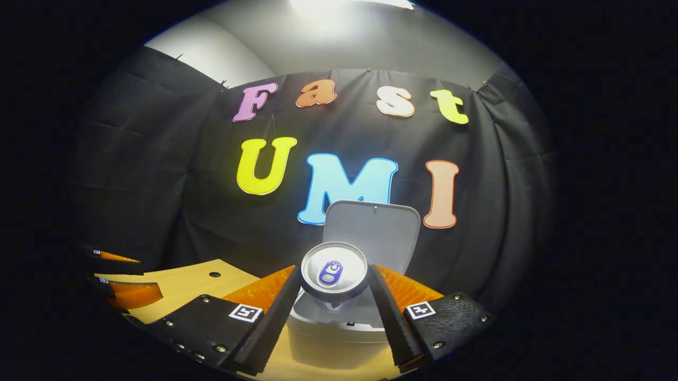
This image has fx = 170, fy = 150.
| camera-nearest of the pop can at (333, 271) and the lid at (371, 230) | the pop can |
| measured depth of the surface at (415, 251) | 0.566 m |
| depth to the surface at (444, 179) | 0.559 m |
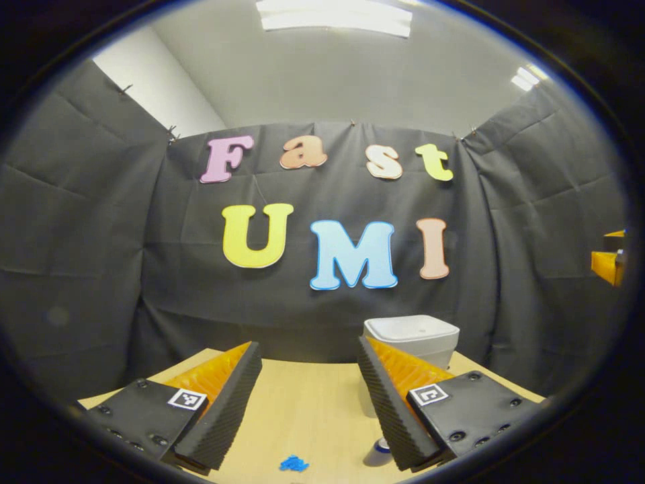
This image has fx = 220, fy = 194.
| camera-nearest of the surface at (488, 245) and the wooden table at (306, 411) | the wooden table at (306, 411) |
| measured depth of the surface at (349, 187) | 1.064 m |
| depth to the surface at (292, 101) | 2.119 m |
